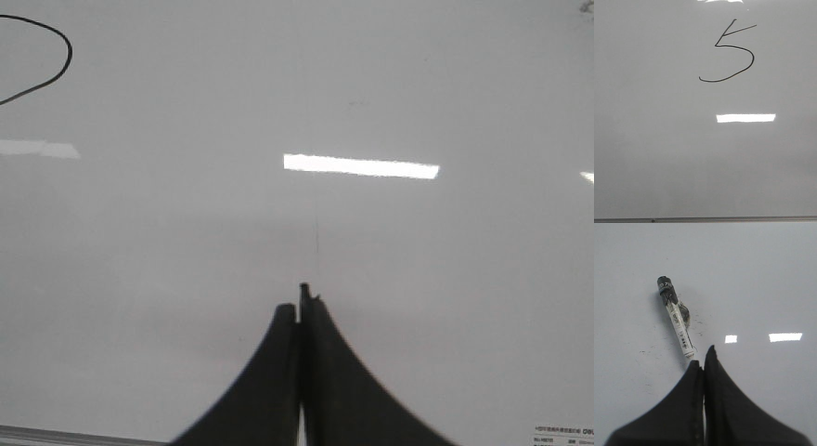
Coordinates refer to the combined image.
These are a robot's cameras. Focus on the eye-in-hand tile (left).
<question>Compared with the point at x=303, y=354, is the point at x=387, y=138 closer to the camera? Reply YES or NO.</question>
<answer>NO</answer>
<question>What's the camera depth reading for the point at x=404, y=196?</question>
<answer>0.302m</answer>
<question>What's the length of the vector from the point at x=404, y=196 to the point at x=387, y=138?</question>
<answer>0.040m</answer>
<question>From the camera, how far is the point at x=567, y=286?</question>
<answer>0.290m</answer>
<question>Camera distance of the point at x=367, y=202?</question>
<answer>0.302m</answer>
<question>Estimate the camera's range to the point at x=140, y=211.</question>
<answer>0.309m</answer>
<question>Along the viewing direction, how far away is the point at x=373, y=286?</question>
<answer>0.294m</answer>
